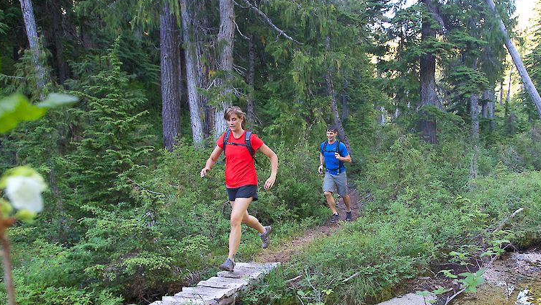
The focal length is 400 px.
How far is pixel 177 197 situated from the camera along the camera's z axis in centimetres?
715

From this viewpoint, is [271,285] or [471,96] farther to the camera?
[471,96]

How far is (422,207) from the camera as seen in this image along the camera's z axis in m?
7.99

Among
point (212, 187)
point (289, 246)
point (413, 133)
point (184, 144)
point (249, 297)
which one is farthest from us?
point (413, 133)

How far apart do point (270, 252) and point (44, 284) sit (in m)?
3.09

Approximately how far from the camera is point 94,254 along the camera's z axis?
5.76 m

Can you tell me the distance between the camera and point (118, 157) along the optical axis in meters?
6.81

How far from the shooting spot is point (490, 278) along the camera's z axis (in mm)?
6616

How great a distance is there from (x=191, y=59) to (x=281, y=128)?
9.96 ft

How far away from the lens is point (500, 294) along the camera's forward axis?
19.7ft

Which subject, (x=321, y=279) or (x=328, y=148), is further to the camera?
(x=328, y=148)

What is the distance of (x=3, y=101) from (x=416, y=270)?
20.7 ft

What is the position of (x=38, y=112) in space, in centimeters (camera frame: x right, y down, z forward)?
(-44, -8, 88)

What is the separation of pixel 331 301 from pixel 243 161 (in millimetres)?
2347

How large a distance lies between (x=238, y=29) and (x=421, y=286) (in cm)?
965

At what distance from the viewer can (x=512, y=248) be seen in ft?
25.0

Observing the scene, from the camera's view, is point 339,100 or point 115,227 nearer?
point 115,227

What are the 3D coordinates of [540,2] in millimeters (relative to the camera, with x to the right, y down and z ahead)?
(23044, -12839, 31090)

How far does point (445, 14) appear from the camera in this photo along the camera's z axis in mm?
14207

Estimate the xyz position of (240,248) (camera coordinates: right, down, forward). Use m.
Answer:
(-0.46, 1.63, 6.94)

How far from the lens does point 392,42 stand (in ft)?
50.8

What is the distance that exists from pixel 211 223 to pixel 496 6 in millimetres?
14920

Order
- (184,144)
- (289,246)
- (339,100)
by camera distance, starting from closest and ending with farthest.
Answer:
(289,246) < (184,144) < (339,100)
